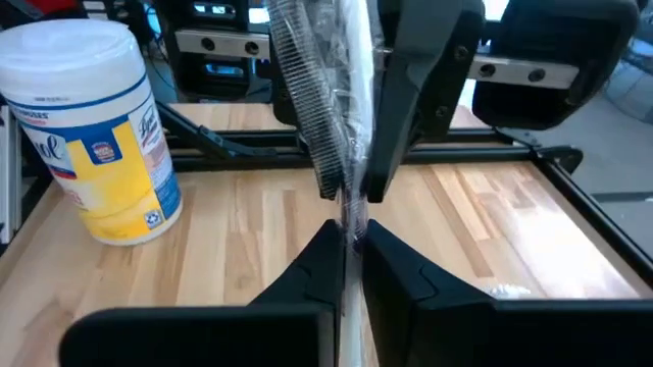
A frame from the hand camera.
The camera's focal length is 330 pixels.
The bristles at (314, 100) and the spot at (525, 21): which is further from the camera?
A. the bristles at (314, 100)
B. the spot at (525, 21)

B. the spot at (525, 21)

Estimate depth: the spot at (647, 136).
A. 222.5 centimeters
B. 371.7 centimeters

A. 222.5 centimeters

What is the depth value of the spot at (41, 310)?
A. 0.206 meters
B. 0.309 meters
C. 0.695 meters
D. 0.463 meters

B. 0.309 meters

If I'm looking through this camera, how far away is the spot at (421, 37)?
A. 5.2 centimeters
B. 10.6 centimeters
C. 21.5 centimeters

B. 10.6 centimeters

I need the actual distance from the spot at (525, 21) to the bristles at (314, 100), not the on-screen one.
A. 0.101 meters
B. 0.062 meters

A. 0.101 meters

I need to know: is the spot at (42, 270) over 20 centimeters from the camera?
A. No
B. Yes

B. Yes

